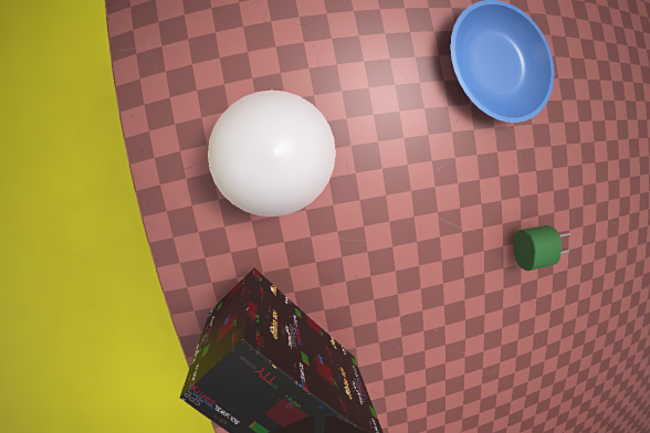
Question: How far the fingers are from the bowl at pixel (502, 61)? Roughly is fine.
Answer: 237 mm

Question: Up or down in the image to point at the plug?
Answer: Up

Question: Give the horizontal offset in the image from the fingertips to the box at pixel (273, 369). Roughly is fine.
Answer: 19 mm left

